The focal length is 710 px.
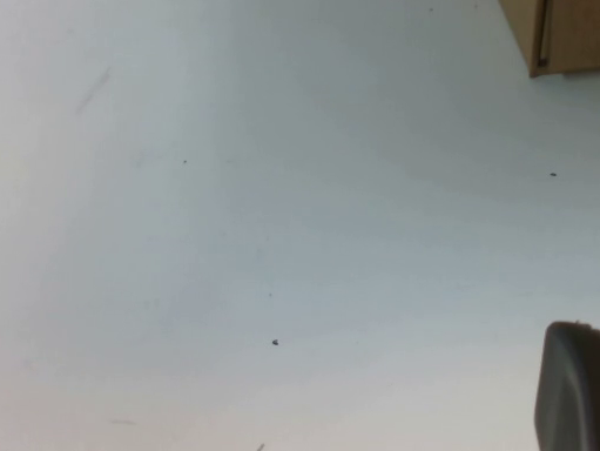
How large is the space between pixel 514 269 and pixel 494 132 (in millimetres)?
107

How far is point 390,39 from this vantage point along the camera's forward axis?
1.598 ft

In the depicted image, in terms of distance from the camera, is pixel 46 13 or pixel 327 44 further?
pixel 46 13

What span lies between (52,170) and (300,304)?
0.186m

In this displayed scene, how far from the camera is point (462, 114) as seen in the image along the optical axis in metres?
0.407

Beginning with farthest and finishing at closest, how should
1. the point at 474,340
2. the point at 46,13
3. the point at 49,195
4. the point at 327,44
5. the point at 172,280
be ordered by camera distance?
the point at 46,13, the point at 327,44, the point at 49,195, the point at 172,280, the point at 474,340

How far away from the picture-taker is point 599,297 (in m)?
0.294

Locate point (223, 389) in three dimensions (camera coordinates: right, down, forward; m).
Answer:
(-0.030, 0.065, 0.285)

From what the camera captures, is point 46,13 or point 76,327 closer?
point 76,327

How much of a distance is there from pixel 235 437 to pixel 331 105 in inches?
8.99

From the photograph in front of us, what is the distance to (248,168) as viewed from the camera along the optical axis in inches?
15.47

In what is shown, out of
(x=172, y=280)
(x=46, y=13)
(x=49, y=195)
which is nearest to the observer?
(x=172, y=280)

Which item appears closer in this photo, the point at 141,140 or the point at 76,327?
the point at 76,327

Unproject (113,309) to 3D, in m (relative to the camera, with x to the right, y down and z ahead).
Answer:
(-0.084, 0.038, 0.325)

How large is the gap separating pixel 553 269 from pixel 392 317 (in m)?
0.074

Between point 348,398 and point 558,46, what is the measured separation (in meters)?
0.245

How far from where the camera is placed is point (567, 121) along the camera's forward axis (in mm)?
389

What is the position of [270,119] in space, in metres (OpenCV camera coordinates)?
(-0.018, -0.064, 0.428)

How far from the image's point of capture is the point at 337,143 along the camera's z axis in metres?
0.400

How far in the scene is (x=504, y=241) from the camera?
32.5cm

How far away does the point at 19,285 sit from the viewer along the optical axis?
1.130 ft

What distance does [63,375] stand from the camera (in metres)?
0.301

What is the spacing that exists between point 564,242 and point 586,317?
0.044 meters
